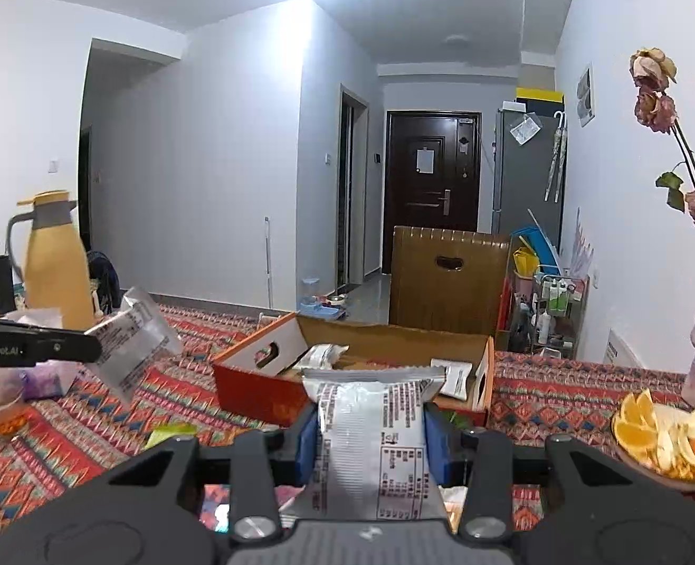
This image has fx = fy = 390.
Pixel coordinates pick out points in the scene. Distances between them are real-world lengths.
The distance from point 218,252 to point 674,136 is 323.3 cm.
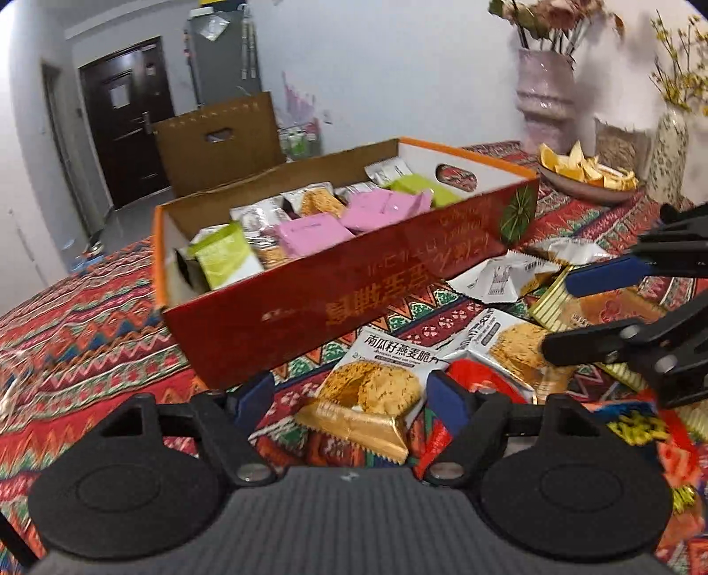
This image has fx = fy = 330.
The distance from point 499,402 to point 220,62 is 299.4 cm.
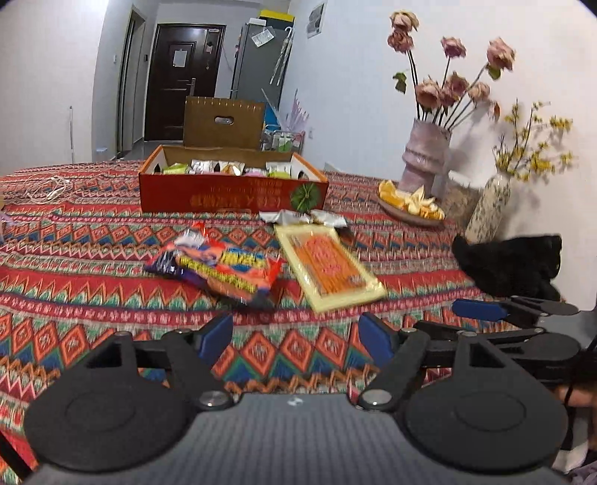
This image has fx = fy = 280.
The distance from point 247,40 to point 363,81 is 195.5 cm.
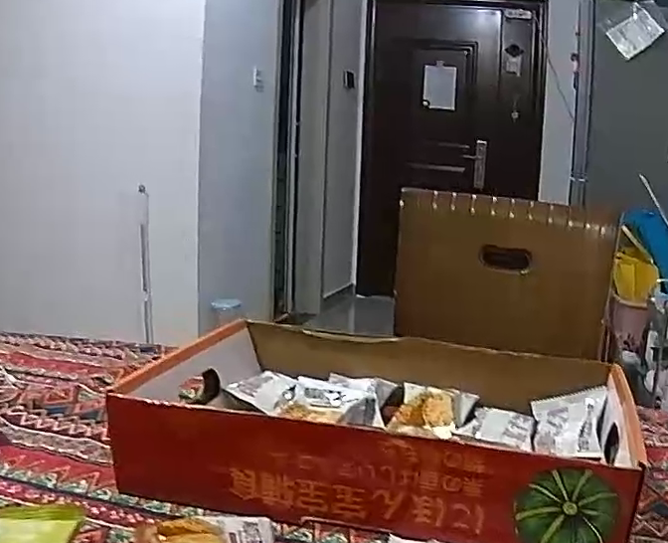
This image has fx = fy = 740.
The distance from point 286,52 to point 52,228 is 155.1 cm.
